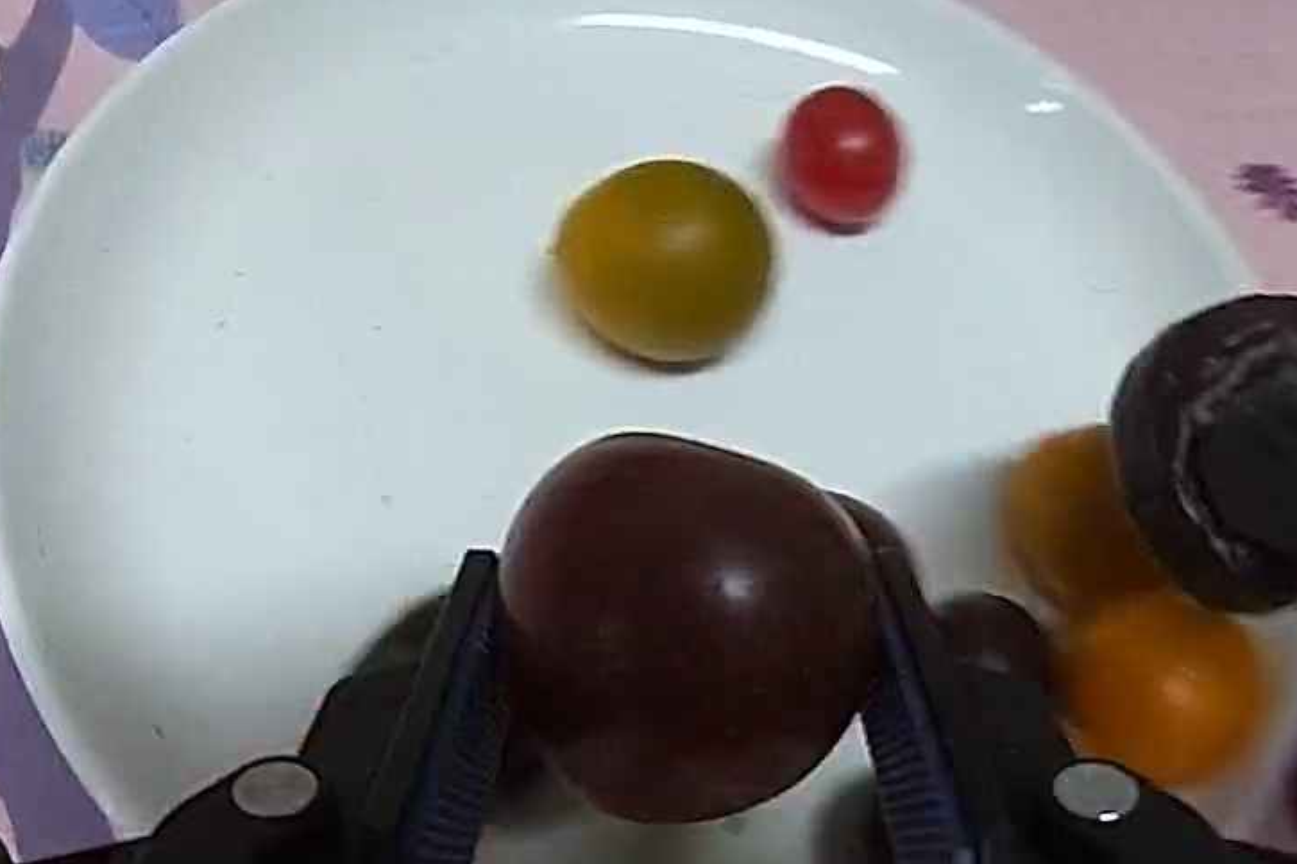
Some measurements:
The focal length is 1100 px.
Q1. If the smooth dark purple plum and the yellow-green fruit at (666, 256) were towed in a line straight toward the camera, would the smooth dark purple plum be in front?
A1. yes

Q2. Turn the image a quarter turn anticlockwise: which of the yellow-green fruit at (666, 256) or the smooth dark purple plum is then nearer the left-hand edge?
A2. the yellow-green fruit

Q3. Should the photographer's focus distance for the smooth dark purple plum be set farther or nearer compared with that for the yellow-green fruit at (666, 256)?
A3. nearer

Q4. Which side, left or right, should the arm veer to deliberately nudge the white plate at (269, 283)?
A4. left

